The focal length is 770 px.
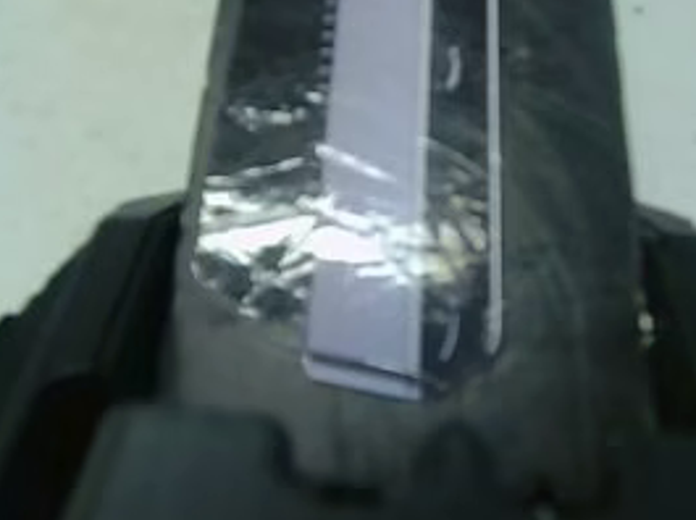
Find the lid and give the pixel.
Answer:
[400, 151]

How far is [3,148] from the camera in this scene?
0.466ft

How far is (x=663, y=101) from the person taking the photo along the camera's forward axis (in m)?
0.20

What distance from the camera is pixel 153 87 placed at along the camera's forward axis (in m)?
0.16

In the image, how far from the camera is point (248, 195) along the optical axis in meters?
0.10
